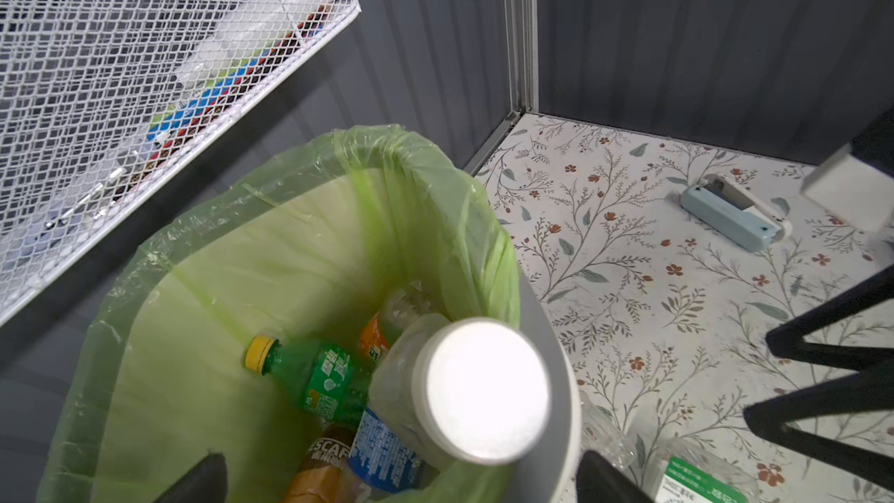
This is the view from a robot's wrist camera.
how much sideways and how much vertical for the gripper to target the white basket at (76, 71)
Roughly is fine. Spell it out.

left eight inches and up four inches

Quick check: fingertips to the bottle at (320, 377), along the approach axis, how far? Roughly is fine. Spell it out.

seven inches

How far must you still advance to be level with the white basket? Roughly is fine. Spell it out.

seven inches

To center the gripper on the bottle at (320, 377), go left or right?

left

